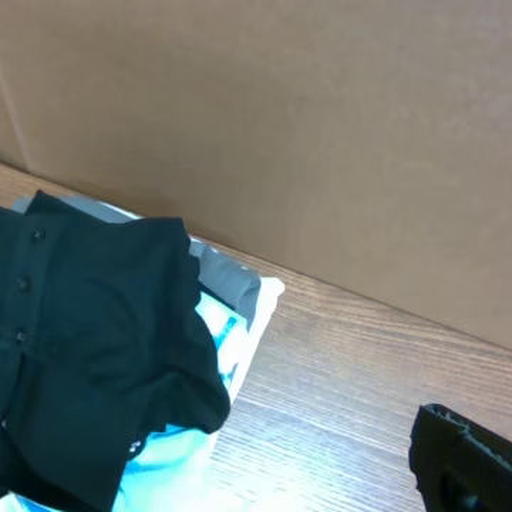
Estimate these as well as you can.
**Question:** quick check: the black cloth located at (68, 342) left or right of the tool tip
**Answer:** Left.

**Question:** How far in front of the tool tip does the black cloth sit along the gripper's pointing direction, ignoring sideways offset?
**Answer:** 20.1 cm.

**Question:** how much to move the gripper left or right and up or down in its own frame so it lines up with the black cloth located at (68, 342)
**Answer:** Left 9.1 cm; down 12.9 cm.

